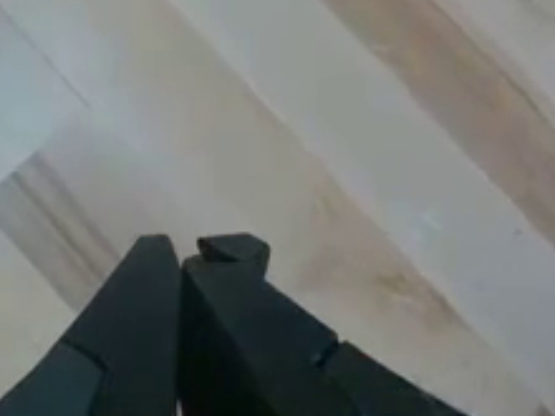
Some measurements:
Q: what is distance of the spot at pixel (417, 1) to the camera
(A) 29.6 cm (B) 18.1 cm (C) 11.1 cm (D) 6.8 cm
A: A
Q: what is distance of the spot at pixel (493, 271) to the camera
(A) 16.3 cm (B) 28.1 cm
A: B
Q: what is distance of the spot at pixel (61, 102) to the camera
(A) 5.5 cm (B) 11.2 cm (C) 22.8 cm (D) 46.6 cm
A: C
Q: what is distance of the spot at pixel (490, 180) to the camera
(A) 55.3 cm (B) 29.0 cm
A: B
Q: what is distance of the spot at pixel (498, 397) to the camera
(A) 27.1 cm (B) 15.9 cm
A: A
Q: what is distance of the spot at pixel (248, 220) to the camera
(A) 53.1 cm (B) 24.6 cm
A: B
